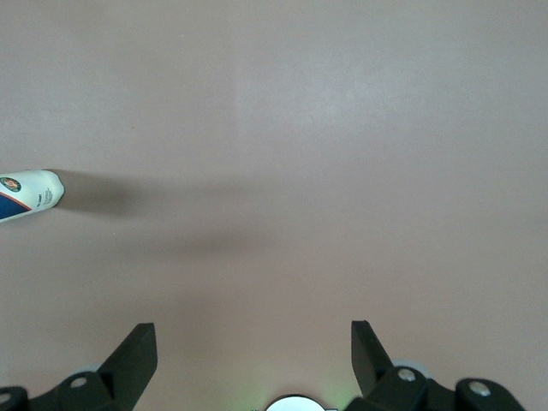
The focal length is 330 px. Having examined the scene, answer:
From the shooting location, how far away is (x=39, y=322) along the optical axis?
67.0 centimetres

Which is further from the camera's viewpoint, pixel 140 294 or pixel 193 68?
pixel 140 294

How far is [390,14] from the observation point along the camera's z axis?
1.795ft

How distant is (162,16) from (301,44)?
0.238 metres

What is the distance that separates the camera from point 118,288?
2.147 feet

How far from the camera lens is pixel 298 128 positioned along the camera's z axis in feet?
1.925

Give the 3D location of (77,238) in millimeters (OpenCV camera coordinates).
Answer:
(-382, 61, 633)

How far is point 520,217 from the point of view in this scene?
61.9 centimetres

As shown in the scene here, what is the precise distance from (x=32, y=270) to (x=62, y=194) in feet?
0.561

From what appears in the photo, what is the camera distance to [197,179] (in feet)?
1.990

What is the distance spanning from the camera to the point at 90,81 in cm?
57.1

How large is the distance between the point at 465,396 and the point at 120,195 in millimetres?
628

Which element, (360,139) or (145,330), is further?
(360,139)

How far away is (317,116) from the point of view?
1.911 feet

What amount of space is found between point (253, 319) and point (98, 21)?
606 mm

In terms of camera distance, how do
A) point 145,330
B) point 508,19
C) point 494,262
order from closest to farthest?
point 145,330 < point 508,19 < point 494,262

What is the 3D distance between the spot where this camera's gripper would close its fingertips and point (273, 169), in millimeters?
456

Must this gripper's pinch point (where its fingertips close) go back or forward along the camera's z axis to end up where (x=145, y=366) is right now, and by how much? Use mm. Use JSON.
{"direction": "back", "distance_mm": 27}

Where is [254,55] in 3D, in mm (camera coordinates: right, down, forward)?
(-36, -258, 561)

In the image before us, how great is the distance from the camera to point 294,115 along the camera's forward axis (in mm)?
582

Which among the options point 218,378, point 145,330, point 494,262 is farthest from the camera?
point 218,378

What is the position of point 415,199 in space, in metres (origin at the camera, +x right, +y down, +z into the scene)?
(0.259, -0.013, 0.613)

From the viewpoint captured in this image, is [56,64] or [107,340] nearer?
[56,64]

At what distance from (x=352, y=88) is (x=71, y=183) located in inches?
21.18

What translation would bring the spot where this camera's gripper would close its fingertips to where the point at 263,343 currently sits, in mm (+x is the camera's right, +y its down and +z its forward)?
(-15, 221, 515)

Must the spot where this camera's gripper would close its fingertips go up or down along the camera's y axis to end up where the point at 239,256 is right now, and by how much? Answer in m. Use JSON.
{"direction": "down", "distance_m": 0.036}

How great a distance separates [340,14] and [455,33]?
7.75 inches
